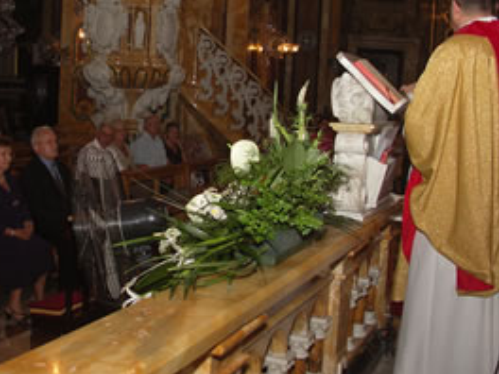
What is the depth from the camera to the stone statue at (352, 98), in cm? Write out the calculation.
Edge pixels: (346, 72), (346, 123)
True size across the view ≈ 27.9 cm
Size in pixels = 123 - 72 = 51 px
Focal length ≈ 740 px
Distance = focal length × true size / size in pixels = 740 × 27.9 / 51 = 404.8 cm
